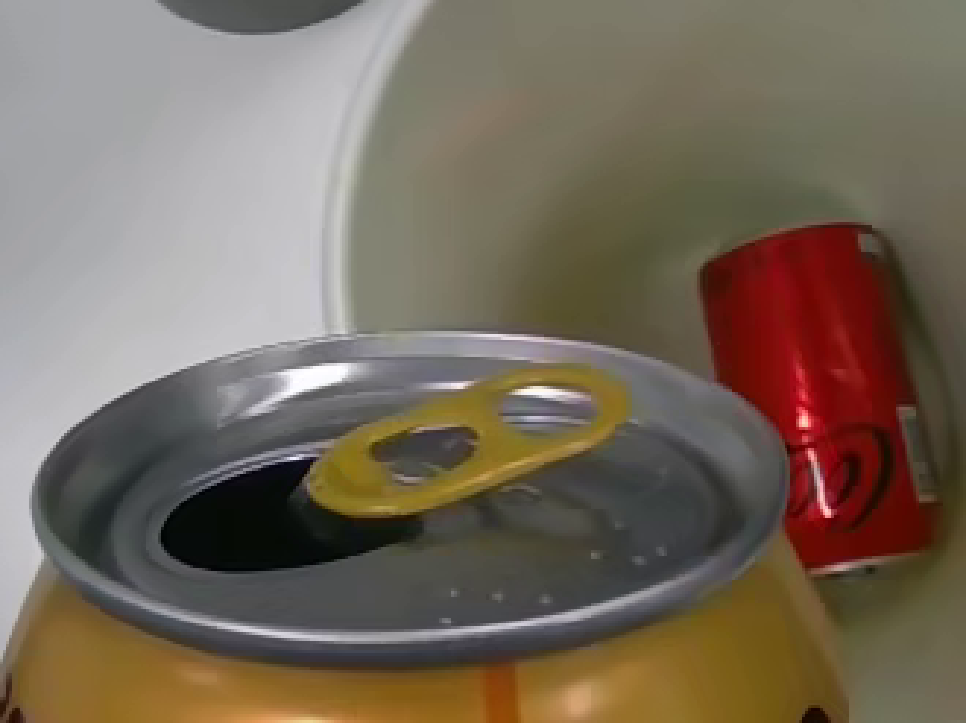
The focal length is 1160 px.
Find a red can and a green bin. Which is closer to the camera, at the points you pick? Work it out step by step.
Red can: at (826, 399), depth: about 39.7 cm
Green bin: at (627, 21), depth: about 30.0 cm
Comparison: 30.0 < 39.7
Closer: green bin
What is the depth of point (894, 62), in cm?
32.3
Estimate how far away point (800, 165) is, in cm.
39.1
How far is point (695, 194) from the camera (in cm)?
40.2
